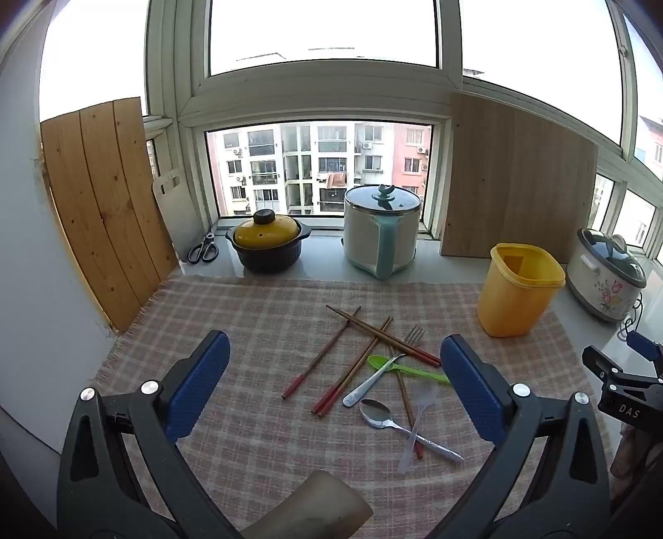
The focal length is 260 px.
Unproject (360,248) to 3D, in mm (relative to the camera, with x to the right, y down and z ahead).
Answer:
(59, -28, 534)

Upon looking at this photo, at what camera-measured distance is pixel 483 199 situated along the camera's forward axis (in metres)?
0.538

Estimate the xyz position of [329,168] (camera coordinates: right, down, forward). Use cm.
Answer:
(-0.8, -25.4, 66.8)

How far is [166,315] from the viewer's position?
1.440ft

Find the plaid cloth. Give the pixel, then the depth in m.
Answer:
(257,315), 0.453 m

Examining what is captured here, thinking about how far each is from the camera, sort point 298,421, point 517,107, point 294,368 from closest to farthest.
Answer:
point 298,421 → point 294,368 → point 517,107

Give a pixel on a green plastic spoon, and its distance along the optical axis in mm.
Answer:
(398, 367), 350 mm

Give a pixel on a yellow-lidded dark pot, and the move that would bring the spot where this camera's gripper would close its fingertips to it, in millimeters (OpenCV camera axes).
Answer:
[267, 245], offset (-133, -69, 385)

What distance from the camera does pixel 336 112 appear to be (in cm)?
53.3

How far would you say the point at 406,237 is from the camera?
0.513m

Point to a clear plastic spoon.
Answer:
[417, 423]

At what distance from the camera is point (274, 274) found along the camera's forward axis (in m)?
0.556

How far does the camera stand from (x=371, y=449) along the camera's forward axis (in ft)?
0.833

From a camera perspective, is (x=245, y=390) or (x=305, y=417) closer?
(x=305, y=417)

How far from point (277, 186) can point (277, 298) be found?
363mm

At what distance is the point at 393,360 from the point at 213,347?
326 millimetres

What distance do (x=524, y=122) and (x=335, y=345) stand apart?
0.683 m

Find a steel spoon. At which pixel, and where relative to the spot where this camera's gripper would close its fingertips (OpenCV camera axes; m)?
[390,421], offset (0.076, 0.176, 0.152)

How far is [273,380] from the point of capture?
343 millimetres

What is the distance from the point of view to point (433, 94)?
467 millimetres

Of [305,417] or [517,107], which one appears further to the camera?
[517,107]

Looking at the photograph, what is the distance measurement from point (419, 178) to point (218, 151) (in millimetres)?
585
